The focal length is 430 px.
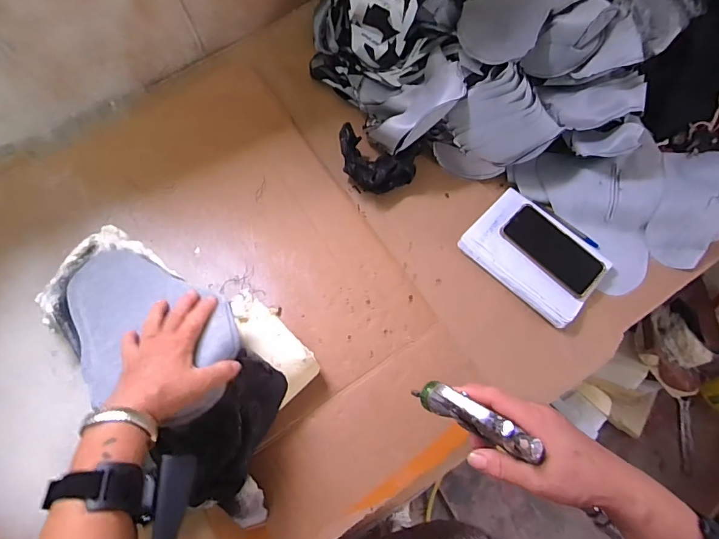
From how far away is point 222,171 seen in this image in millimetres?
750

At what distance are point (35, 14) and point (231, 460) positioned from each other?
0.693 metres

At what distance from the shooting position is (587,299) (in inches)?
26.52

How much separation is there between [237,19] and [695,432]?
1671mm

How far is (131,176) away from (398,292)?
0.503 meters

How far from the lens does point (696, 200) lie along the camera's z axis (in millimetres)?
692

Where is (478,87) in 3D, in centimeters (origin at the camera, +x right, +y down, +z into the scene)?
(18.9, -29.0, 67.6)

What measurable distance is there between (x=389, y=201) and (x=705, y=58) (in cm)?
63.5

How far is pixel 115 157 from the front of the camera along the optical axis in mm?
771

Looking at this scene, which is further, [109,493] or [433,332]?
[433,332]

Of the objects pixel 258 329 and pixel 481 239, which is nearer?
pixel 258 329

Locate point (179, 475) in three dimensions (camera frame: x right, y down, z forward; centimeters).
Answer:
(-16.0, 18.4, 39.2)

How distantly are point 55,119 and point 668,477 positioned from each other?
1851mm

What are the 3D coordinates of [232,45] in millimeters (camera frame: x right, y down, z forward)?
(-248, -438, 840)

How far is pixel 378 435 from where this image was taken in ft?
1.966

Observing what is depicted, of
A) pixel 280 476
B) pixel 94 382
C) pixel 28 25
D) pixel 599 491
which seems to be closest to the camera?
pixel 599 491

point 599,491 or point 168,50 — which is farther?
point 168,50

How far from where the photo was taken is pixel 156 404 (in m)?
0.411

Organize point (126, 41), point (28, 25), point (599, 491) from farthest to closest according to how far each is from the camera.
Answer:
point (126, 41) > point (28, 25) > point (599, 491)

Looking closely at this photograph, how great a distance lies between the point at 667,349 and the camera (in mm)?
1074

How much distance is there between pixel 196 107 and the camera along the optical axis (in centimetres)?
80.8

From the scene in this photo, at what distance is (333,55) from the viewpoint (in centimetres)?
81.9

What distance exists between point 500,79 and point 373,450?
59.1 centimetres
